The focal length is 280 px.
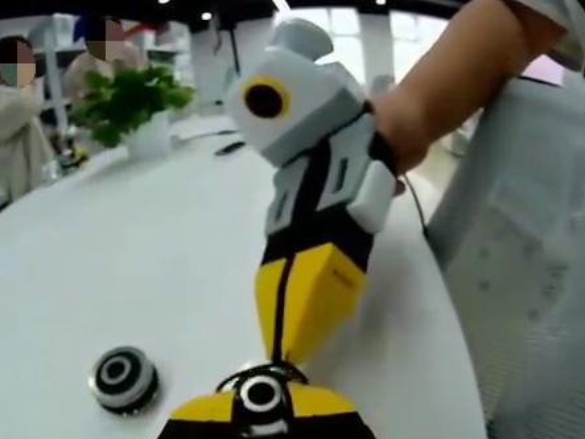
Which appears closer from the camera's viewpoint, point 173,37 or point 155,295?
point 155,295

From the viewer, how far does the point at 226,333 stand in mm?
168

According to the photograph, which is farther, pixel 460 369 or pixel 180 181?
pixel 180 181

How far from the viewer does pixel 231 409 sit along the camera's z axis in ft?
0.269

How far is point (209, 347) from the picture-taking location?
158 millimetres

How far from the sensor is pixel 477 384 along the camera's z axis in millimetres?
121

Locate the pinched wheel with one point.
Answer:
[262,396]

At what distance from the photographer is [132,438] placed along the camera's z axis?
9.6 cm

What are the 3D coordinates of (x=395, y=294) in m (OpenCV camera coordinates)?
(0.079, 0.053, 0.196)

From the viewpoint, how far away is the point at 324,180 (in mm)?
160

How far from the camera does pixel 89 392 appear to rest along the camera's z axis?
0.117 m

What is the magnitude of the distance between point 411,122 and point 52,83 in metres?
2.651

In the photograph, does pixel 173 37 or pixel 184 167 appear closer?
pixel 184 167

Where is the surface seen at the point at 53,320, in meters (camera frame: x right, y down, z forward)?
(-0.211, 0.083, 0.170)

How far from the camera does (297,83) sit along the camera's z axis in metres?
0.146

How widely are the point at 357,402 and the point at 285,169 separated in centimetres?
14.9

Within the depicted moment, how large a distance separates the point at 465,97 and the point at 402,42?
5.107m

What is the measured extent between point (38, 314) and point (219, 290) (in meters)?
0.190
